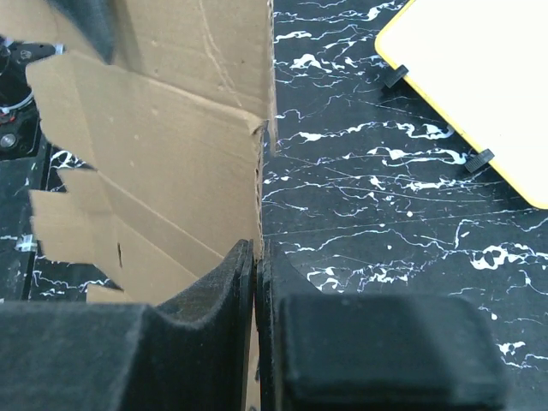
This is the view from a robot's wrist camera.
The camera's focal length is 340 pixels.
How far is the point at (x=82, y=28) from where the picture was taken in inches? Reply in plain English.
The distance from the camera to the point at (x=82, y=28) is 6.0 inches.

So how far away from us is the point at (x=112, y=271) in this picture in inches? Reply in plain English.
The camera is separated from the point at (x=112, y=271) by 14.2 inches.

What is the distance between the camera and the point at (x=316, y=214) in inches? Reply in plain English.
The estimated depth of the point at (x=316, y=214) from the camera is 15.7 inches.

Which is nearest the camera out of the point at (x=208, y=38) and the point at (x=450, y=57)? Reply in plain English.
In this photo, of the point at (x=208, y=38) and the point at (x=450, y=57), the one closer to the camera is the point at (x=208, y=38).

Any idea how far the point at (x=82, y=28) is from the point at (x=296, y=177) in inches? Reply in plain English.
The Euclidean distance from the point at (x=82, y=28) to the point at (x=296, y=177) measures 11.5 inches.

How far is the point at (x=307, y=168) from where the picture was taken in inches? Reply in plain English.
The point at (x=307, y=168) sits 16.6 inches from the camera.

What's the depth of the point at (x=296, y=177) in this frame in inches? Reply in plain English.
Relative to the camera, the point at (x=296, y=177) sits at a depth of 16.4 inches.

